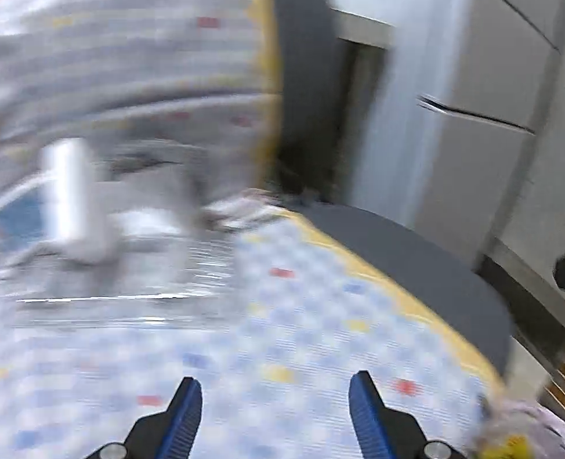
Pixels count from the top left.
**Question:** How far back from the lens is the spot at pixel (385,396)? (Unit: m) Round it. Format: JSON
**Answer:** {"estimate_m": 0.24}

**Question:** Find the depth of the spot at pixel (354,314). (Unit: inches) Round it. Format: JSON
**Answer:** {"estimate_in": 12}

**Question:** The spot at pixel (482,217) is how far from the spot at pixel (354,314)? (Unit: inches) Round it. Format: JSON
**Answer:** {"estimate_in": 30}

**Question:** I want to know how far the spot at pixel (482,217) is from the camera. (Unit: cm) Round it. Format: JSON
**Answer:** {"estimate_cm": 88}

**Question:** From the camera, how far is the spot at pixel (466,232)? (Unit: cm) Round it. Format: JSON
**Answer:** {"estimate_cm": 87}

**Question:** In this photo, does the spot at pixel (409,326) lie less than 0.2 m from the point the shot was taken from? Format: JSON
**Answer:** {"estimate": false}

